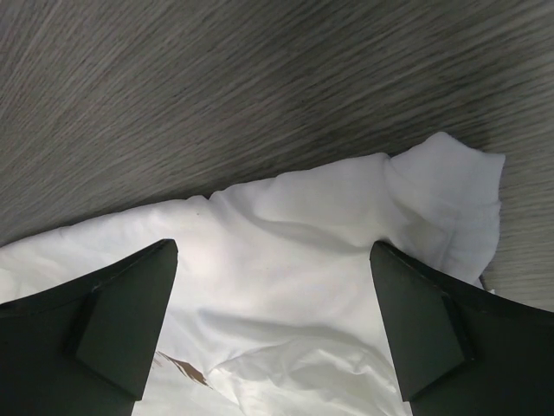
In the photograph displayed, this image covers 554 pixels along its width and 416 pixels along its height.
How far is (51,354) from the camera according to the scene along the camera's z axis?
6.9 cm

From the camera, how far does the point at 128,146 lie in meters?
0.187

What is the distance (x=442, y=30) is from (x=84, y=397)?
0.140 meters

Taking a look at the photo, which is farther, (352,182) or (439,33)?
(352,182)

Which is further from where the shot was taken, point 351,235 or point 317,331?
point 317,331

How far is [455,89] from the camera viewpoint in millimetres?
107

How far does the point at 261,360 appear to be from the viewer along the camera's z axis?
0.226 metres

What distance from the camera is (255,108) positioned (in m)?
0.141

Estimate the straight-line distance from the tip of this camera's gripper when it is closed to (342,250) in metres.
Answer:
0.033

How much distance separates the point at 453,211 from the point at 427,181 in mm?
14

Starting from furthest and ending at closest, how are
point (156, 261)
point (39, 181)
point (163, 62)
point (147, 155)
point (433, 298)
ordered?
point (39, 181) > point (147, 155) > point (163, 62) > point (156, 261) > point (433, 298)

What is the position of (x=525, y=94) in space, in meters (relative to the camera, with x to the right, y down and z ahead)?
(0.074, -0.034, 0.100)

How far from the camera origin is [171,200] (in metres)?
0.195

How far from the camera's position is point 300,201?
15.2 cm

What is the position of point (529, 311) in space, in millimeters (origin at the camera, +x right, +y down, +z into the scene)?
(56, 23, 75)

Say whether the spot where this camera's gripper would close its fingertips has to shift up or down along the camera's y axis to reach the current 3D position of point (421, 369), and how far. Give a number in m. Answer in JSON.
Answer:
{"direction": "down", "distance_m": 0.030}

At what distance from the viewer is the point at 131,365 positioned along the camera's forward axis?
0.347 feet

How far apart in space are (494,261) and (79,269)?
290 millimetres

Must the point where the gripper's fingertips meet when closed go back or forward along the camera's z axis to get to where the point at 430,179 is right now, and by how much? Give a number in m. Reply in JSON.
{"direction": "back", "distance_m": 0.030}

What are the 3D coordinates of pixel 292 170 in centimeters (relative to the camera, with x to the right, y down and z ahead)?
(0.6, -1.6, 14.9)

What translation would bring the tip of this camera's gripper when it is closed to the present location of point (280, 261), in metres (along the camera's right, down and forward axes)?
(0.004, 0.010, 0.027)

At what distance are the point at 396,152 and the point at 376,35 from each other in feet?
0.134

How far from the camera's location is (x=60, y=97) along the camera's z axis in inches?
7.47

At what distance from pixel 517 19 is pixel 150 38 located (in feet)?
0.437

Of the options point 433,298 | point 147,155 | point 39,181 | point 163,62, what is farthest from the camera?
point 39,181

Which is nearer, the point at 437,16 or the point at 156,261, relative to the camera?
the point at 437,16

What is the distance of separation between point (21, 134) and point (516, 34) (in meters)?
0.275
